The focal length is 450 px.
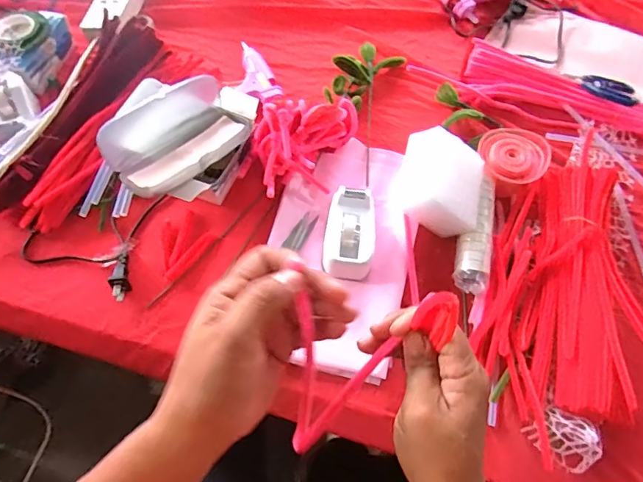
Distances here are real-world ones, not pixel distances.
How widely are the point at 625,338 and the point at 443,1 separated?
540 mm

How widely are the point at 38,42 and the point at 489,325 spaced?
65.8 cm

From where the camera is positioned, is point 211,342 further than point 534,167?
No

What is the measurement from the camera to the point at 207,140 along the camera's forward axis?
21.34 inches

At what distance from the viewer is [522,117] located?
636 millimetres

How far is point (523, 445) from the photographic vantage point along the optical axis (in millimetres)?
440

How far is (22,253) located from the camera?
1.701ft

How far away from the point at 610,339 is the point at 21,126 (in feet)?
2.26

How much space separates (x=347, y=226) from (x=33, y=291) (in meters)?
0.35

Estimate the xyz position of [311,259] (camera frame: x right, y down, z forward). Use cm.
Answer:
(-1.0, 2.1, 52.2)

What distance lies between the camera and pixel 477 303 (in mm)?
503

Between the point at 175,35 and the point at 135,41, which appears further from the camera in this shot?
the point at 175,35

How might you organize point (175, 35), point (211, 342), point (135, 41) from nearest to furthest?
1. point (211, 342)
2. point (135, 41)
3. point (175, 35)

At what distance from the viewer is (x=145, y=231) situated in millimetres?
530

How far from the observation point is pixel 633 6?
2.376 feet

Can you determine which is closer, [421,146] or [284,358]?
[284,358]

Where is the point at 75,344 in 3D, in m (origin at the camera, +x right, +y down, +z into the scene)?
(-0.254, 0.108, 0.480)

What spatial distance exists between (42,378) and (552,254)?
989 mm

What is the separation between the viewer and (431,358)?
0.936 feet

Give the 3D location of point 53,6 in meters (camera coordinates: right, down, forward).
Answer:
(-0.396, -0.348, 0.688)

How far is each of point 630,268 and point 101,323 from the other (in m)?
0.60

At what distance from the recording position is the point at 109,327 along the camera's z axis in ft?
1.59

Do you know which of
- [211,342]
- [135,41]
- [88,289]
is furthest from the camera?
[135,41]
